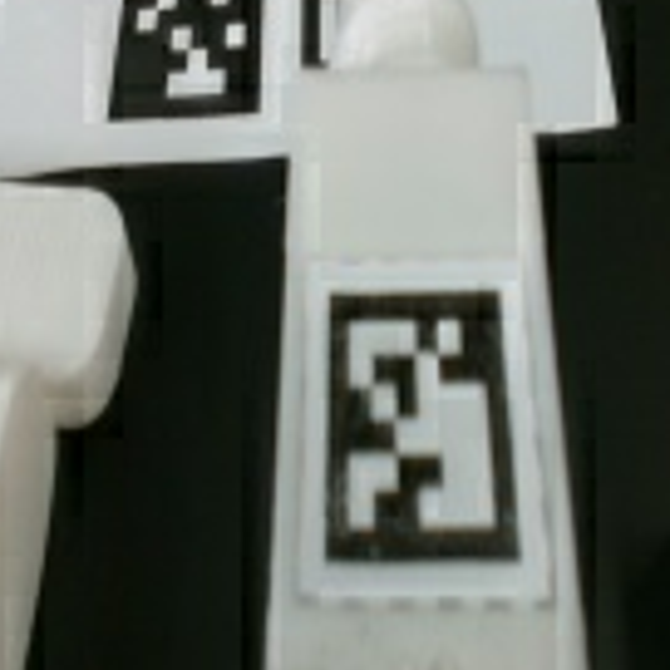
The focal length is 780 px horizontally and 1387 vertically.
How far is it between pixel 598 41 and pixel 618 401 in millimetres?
80

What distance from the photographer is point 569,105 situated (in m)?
0.240

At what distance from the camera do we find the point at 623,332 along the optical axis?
0.685 feet

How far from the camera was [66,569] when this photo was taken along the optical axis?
0.196m

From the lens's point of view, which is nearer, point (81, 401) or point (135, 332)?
point (81, 401)

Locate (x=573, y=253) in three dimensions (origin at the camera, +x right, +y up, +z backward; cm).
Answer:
(6.8, 1.3, -21.9)

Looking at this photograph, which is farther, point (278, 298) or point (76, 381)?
point (278, 298)

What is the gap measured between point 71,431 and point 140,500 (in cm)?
2.4

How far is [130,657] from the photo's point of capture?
187 millimetres

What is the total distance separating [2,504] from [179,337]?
0.186 feet

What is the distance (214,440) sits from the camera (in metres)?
0.206

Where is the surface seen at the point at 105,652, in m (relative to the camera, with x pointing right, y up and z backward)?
(-0.055, -0.043, -0.187)

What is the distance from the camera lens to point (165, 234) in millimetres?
234

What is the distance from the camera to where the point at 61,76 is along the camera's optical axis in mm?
261

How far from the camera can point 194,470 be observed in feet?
0.669

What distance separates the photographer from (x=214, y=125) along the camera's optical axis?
0.813ft

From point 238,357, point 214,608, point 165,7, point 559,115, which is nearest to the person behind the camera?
point 214,608

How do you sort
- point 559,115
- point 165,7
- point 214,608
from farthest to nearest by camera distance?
point 165,7 > point 559,115 > point 214,608

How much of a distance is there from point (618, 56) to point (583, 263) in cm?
5.2

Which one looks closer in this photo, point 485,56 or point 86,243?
point 86,243

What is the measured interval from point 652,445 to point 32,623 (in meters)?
0.156

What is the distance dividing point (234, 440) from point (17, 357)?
54 mm

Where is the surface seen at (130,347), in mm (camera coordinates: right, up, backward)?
(-57, -2, -220)
